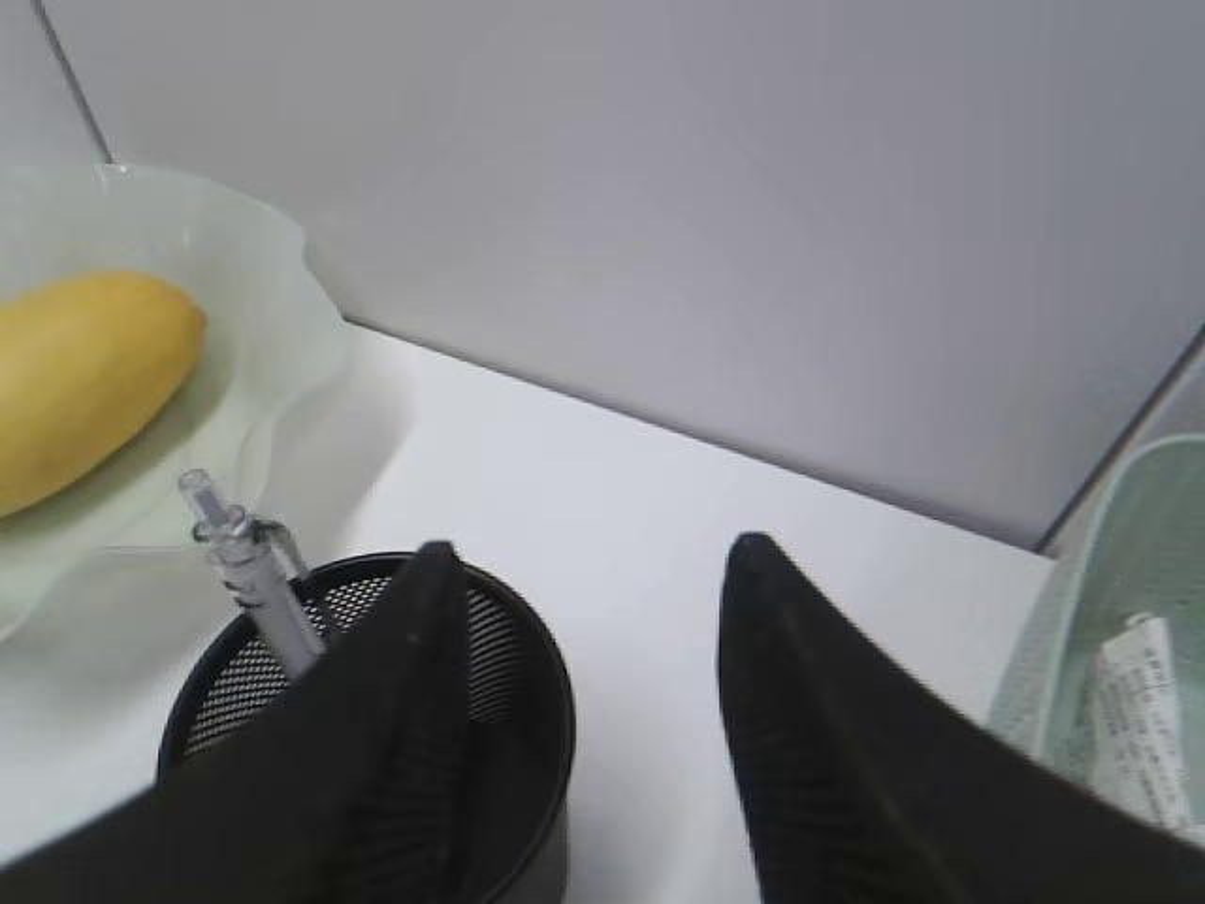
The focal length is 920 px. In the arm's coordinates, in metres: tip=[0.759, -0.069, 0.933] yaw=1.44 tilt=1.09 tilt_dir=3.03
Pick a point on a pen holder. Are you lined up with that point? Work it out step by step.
Pen holder: pixel (513, 827)
Spot straight below the gripper: (607, 889)
Offset right in the picture ≈ -0.023 m
Offset up in the picture ≈ 0.009 m
Picture right, in the arm's axes = (cos(yaw), sin(yaw)) = (cos(1.44), sin(1.44)) = (0.130, 0.991)
Picture up, in the arm's axes = (-sin(yaw), cos(yaw)) = (-0.991, 0.130)
Move = offset right · picture right + offset up · picture up = -0.023 · (0.130, 0.991) + 0.009 · (-0.991, 0.130) = (-0.012, -0.022) m
New position = tip + move = (0.759, -0.069) + (-0.012, -0.022) = (0.747, -0.091) m
Length of the move = √((-0.012)² + (-0.022)²) = 0.025 m
Lined up (within 0.02 m)? 0.025 ≥ 0.02, so no
